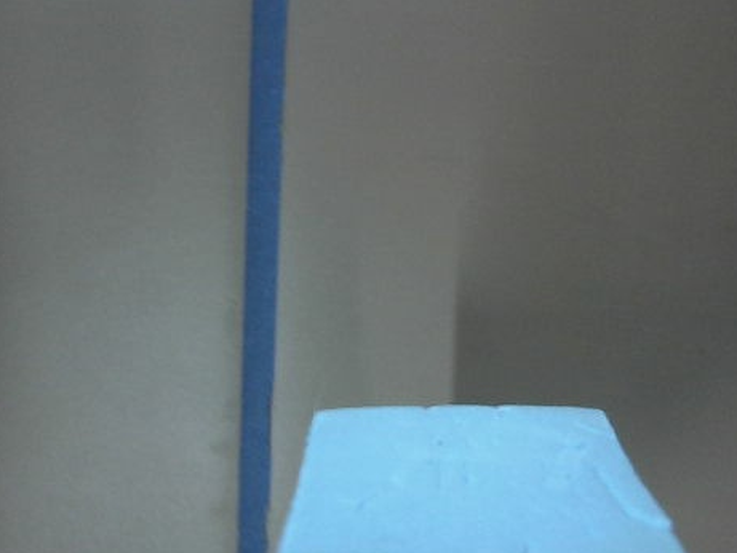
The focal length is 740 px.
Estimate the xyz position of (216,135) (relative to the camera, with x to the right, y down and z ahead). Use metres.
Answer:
(-0.044, -0.041, 0.220)

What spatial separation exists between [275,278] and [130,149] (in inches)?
2.24

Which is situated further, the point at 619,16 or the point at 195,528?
the point at 195,528

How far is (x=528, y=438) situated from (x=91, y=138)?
158mm

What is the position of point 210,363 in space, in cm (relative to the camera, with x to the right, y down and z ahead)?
(-4.8, 2.7, 22.9)

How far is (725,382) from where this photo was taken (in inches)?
8.26

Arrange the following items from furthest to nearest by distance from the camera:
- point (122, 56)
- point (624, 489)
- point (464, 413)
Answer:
point (122, 56) → point (464, 413) → point (624, 489)

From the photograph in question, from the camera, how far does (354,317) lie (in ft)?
0.73

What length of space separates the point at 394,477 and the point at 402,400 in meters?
0.10

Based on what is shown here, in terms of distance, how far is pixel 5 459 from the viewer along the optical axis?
24.1 cm

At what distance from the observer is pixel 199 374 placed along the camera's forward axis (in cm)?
22.9

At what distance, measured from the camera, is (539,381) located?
0.711ft

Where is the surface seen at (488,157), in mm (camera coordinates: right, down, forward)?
(34, -34, 211)

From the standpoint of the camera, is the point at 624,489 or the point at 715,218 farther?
the point at 715,218

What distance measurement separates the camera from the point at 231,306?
0.23m

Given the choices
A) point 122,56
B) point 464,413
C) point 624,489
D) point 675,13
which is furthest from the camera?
point 122,56

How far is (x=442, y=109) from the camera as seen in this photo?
0.692ft

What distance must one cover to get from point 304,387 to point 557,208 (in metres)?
0.09

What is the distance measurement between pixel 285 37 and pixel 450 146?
5.6 centimetres

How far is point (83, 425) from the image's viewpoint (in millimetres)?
236

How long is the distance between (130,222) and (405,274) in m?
0.08

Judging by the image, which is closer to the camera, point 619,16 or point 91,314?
point 619,16

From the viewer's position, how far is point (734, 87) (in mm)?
200
